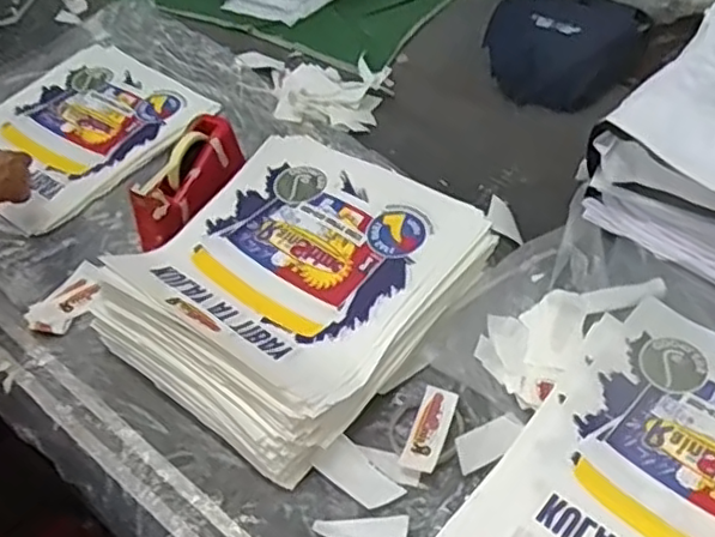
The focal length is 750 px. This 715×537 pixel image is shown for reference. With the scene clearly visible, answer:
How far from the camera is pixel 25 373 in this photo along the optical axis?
0.96 metres

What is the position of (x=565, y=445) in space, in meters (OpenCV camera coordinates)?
(0.221, 0.188, 0.790)

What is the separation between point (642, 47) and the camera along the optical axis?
1340 mm

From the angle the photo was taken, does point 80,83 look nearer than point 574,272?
No

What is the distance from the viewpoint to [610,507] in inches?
29.36

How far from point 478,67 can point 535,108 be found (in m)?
0.13

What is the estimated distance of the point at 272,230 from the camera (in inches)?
39.85

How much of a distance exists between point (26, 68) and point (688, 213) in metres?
1.29

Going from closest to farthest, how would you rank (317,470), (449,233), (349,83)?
(317,470), (449,233), (349,83)

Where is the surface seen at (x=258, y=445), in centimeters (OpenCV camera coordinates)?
(-10.5, 18.7, 80.2)

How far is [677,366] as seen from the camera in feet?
2.76

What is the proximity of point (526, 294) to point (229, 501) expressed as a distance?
0.44 meters

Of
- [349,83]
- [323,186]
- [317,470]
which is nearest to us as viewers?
[317,470]

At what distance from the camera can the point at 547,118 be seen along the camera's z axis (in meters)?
1.20

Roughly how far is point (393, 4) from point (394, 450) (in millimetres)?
963

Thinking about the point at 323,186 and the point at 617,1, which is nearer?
the point at 323,186

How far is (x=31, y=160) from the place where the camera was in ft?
3.93

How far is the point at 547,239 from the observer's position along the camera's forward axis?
1007mm

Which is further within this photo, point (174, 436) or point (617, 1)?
point (617, 1)

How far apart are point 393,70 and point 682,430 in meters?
0.80

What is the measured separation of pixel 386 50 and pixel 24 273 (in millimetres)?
715

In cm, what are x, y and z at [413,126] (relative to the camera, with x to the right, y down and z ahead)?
(9.3, -23.3, 122.8)

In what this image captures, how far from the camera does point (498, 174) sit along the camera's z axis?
3.738 feet
